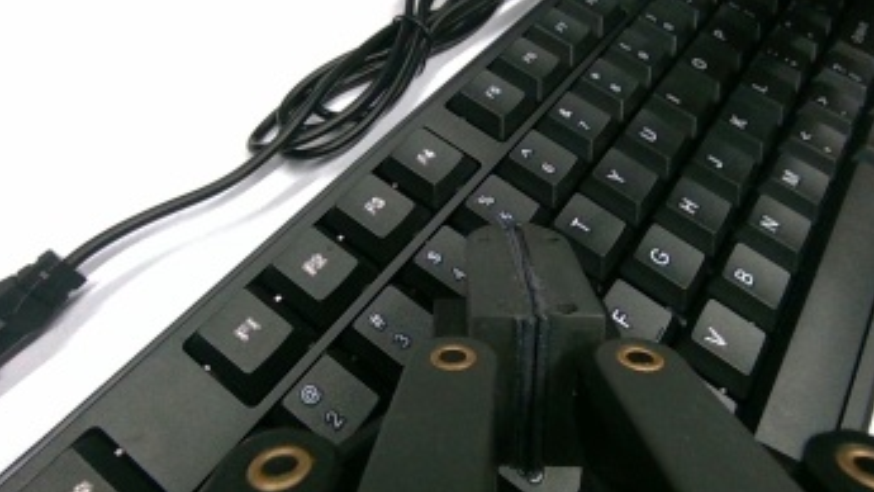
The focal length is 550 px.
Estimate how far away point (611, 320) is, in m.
0.116
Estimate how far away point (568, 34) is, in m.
0.162
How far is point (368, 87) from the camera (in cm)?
15.8
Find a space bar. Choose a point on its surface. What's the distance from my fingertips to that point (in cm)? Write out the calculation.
Where the fingertips would meet: at (513, 264), depth ≈ 11.2 cm
Space bar: at (804, 404), depth ≈ 11.2 cm
Ahead = object depth - fingertip depth = 11.2 - 11.2 = 0.0 cm
Right of the fingertips ≈ 6.0 cm
Down from the fingertips ≈ 2.9 cm
Distance = √(ahead² + right² + down²) = √(0.0² + 6.0² + 2.9²) = 6.7 cm
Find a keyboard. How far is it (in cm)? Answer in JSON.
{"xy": [697, 117], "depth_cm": 15.1}
